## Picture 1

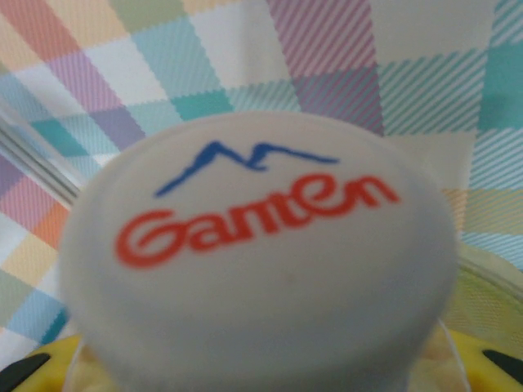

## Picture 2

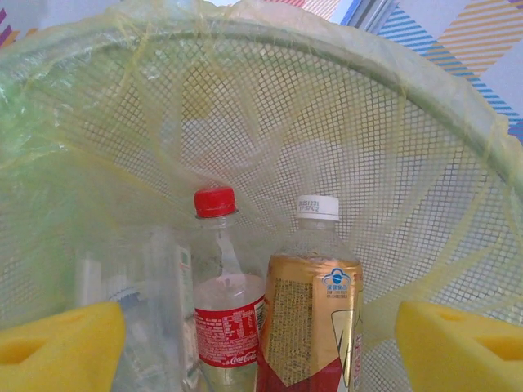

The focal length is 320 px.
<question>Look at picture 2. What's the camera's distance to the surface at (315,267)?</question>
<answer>~20.5 cm</answer>
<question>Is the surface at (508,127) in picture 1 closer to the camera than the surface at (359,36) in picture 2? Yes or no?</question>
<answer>No</answer>
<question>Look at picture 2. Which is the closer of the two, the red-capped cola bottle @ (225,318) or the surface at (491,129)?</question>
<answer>The surface at (491,129)</answer>
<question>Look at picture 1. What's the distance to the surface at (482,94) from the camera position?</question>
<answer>~29.2 cm</answer>
